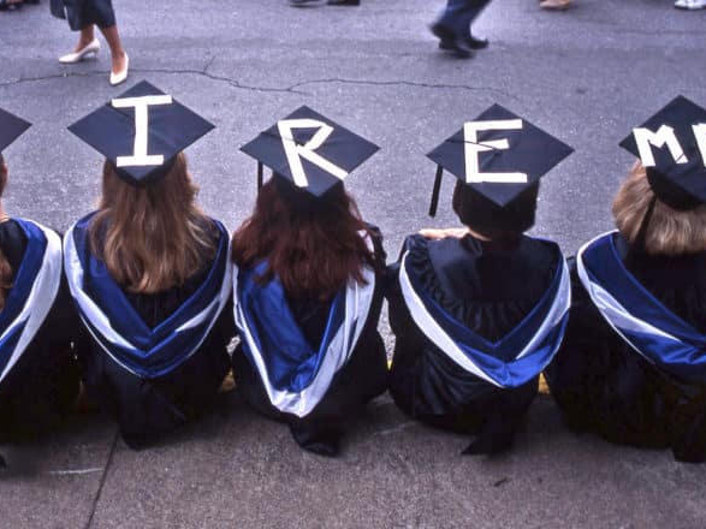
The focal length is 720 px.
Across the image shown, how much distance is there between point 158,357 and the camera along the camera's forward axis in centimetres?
272

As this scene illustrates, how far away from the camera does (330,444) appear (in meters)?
2.97

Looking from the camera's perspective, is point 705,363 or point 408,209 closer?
point 705,363

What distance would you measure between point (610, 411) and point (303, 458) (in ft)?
4.08

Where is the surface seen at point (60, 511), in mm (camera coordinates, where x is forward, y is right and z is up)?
(2707, -1115, -943)

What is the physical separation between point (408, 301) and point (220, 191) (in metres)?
2.45

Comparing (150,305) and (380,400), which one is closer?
(150,305)

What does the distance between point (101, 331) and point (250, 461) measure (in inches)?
31.9

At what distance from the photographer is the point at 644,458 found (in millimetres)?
3015

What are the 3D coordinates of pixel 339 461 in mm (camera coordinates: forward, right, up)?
(2964, -55, -807)

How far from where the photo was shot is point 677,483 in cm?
291

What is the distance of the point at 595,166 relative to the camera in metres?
5.15

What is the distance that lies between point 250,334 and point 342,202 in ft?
2.02

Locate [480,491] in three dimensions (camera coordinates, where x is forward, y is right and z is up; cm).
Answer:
(286, 50, -89)

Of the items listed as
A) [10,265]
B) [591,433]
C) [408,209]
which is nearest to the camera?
[10,265]

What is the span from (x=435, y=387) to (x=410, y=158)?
8.71 feet

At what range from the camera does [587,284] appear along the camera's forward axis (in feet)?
9.30

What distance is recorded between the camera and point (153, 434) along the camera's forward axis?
2940 millimetres

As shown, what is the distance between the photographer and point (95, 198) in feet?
15.7

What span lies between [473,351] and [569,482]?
2.34 feet

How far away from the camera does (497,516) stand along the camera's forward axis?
277 cm

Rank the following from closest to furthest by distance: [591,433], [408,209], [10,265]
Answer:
1. [10,265]
2. [591,433]
3. [408,209]

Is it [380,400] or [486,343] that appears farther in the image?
[380,400]
